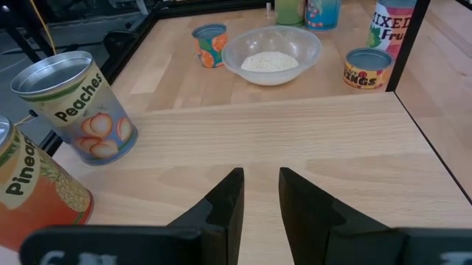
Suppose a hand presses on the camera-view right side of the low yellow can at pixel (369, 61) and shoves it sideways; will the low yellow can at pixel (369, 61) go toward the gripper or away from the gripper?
toward the gripper
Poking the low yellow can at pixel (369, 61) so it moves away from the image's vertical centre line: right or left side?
left
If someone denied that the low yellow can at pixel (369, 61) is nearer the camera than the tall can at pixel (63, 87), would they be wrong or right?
right
